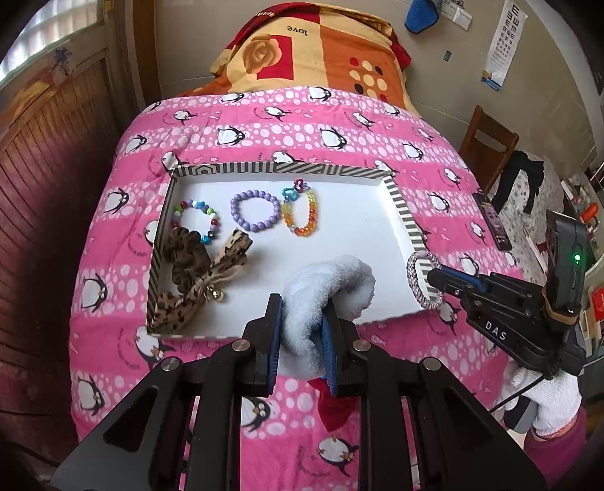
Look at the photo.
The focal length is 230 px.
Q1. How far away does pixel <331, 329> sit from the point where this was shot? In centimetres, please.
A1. The camera is 8.7 centimetres from pixel <331, 329>.

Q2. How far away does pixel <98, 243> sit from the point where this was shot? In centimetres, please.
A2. The camera is 23.1 centimetres from pixel <98, 243>.

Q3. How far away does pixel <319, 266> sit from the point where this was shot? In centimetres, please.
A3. The camera is 12.2 centimetres from pixel <319, 266>.

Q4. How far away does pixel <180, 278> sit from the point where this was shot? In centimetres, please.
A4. The camera is 22.5 centimetres from pixel <180, 278>.

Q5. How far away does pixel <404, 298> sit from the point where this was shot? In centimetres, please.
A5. The camera is 27.8 centimetres from pixel <404, 298>.

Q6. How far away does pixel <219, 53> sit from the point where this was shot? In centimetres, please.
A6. The camera is 50.8 centimetres from pixel <219, 53>.

